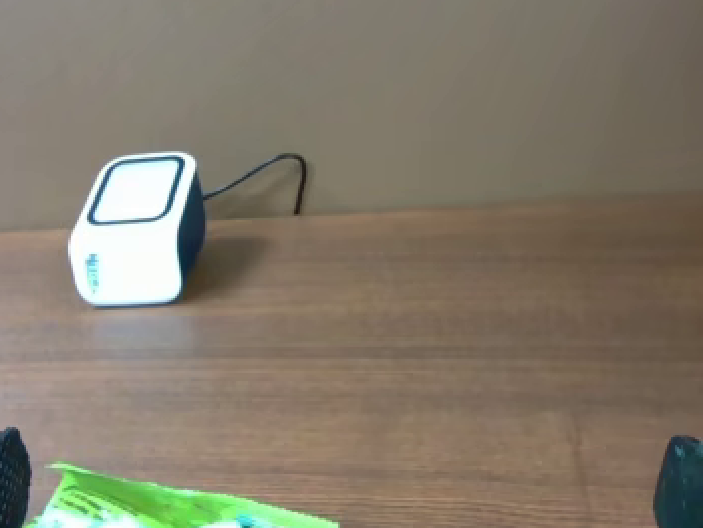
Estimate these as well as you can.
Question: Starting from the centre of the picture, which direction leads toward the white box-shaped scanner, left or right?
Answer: left

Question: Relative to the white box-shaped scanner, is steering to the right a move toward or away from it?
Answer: away from

